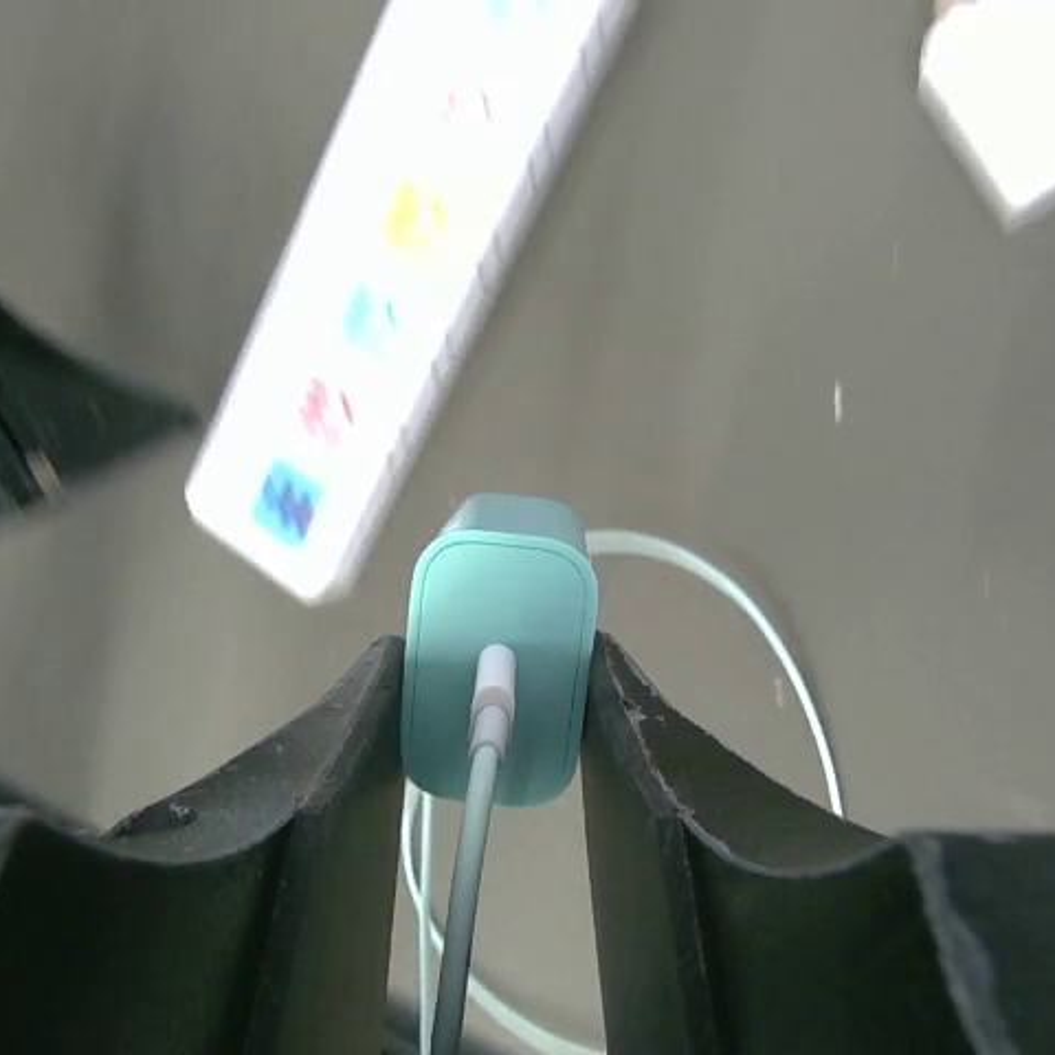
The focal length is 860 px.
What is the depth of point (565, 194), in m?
0.336
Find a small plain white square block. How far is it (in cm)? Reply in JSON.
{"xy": [1049, 93], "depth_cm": 24.6}
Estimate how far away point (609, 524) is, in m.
0.339
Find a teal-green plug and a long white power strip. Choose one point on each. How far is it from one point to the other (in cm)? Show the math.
Teal-green plug: pixel (506, 576), depth ≈ 12.7 cm
Long white power strip: pixel (471, 89), depth ≈ 31.8 cm
Difference across the image ≈ 17.2 cm
Depth difference = 31.8 − 12.7 = 19.1 cm
Straight-line distance = √(difference across the image² + depth difference²) = √(17.2² + 19.1²) = 25.7 cm
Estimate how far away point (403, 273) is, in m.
0.334
